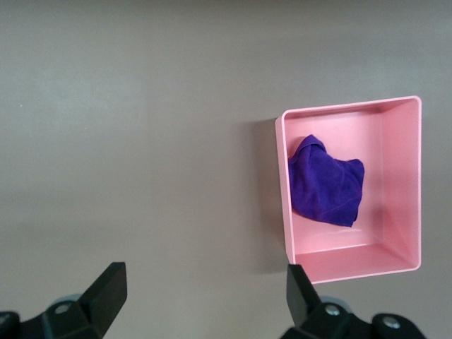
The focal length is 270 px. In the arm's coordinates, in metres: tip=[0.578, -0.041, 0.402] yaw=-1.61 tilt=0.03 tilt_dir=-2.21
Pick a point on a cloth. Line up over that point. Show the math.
Cloth: pixel (325, 183)
Going straight down, the gripper lands at: (215, 173)
Error right in the image ≈ 0.220 m
Error up in the image ≈ -0.017 m
Image right, in the arm's axes = (cos(yaw), sin(yaw)) = (cos(-1.61), sin(-1.61)) = (-0.039, -0.999)
Image up, in the arm's axes = (-sin(yaw), cos(yaw)) = (0.999, -0.039)
Move = error right * image right + error up * image up = 0.220 * (-0.039, -0.999) + (-0.017) * (0.999, -0.039) = (-0.026, -0.219) m
Target = tip + move = (0.578, -0.041) + (-0.026, -0.219) = (0.552, -0.260) m
Distance to move = sqrt((-0.026)^2 + (-0.219)^2) = 0.221 m
Lined up to begin with (within 0.02 m)? 0.221 >= 0.02, so no
